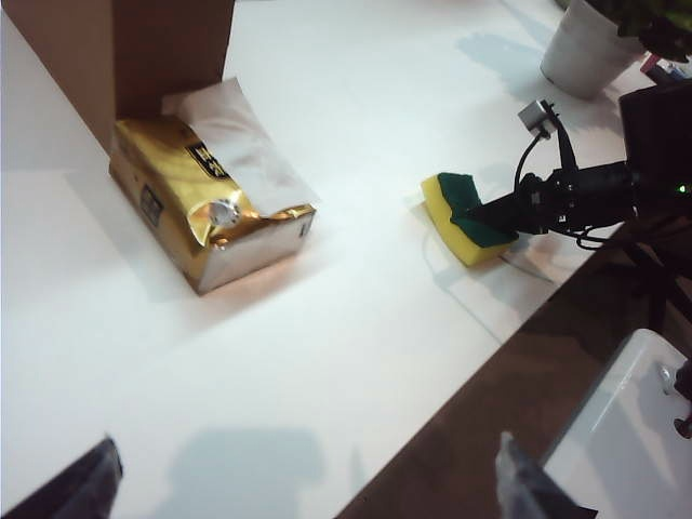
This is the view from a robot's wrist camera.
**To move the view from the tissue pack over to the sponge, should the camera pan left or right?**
right

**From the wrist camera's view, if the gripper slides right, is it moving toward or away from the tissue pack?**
away from

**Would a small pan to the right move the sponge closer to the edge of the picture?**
no

